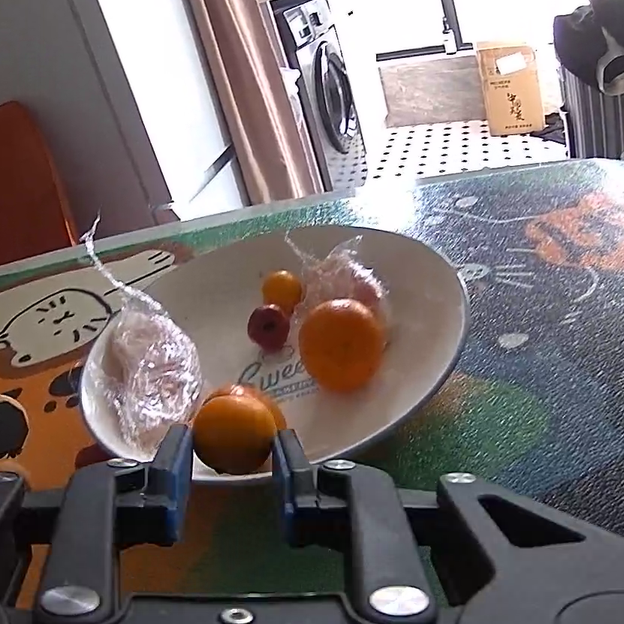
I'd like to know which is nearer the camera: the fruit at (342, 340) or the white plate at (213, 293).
fruit
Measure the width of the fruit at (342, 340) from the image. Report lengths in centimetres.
4
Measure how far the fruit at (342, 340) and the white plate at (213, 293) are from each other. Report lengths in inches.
5
